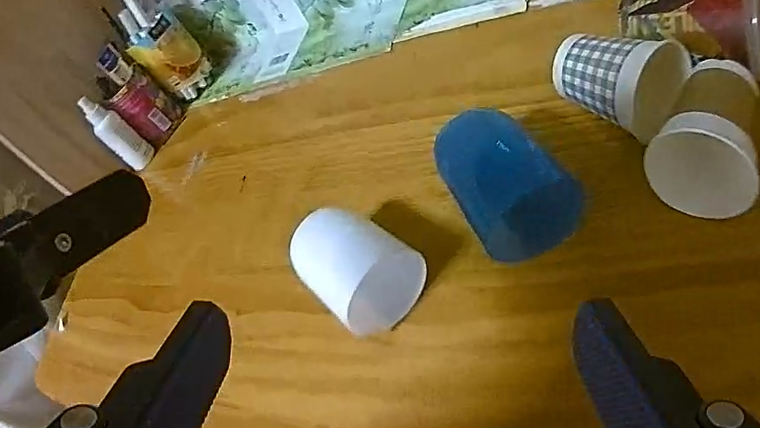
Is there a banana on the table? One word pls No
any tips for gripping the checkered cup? Grip gently so it doesn't crush.
Not the length, the width: how wide is the white cup at (358, 269)? A rough figure will do. Write numbers in words. Seven centimetres.
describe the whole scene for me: Several cups are lying on their sides on a wooden tabletop, with dark gripper fingers visible at the edges of the view. Various containers, including a small white bottle, stand at the back left, and some green patterned sheets run along the back. There's also some red packaging in the top right corner.
